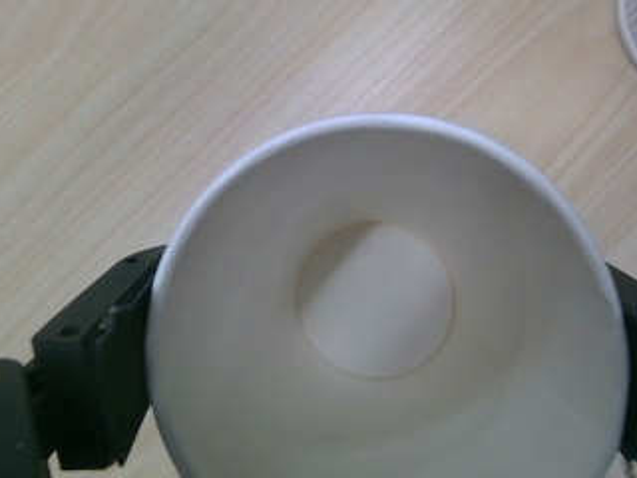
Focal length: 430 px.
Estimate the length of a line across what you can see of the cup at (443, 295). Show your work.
Actual size ≈ 7.4 cm
Endpoints: (154, 295), (616, 295)
Size in the image = 616 − 154 = 462 px
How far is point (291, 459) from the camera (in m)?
0.086
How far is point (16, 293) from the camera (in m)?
0.173
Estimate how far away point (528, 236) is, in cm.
7.6
